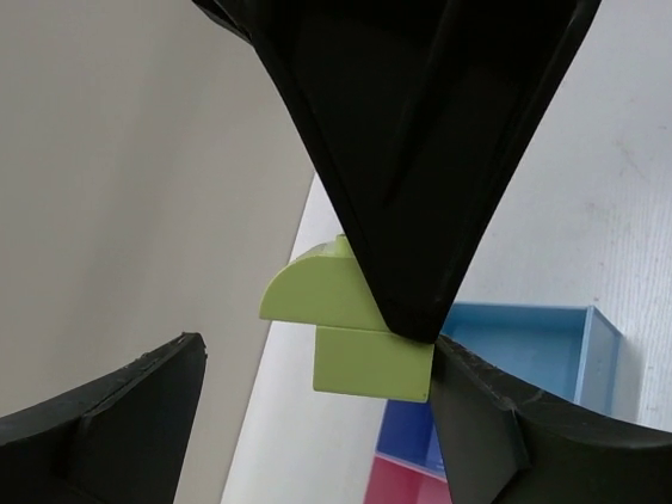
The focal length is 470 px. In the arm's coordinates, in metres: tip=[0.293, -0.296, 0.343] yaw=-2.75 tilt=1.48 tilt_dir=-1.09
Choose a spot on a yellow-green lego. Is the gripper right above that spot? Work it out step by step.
Yellow-green lego: at (320, 289)
Where the gripper would land: (626, 474)
Error right in the picture: about 0.025 m, after correcting for the viewing angle (in raw pixels, the point is left of the landing spot)
Error up in the picture: about 0.001 m
Picture right, in the arm's axes = (cos(yaw), sin(yaw)) = (cos(-2.75), sin(-2.75)) = (-0.924, -0.382)
Picture up, in the arm's axes = (-sin(yaw), cos(yaw)) = (0.382, -0.924)
Move = error right * picture right + error up * picture up = 0.025 * (-0.924, -0.382) + 0.001 * (0.382, -0.924) = (-0.023, -0.010) m
Goal = tip + move = (0.293, -0.296) + (-0.023, -0.010) = (0.270, -0.306) m
Distance to move = sqrt((-0.023)^2 + (-0.010)^2) = 0.025 m
Lined up (within 0.02 m)? 0.025 >= 0.02, so no
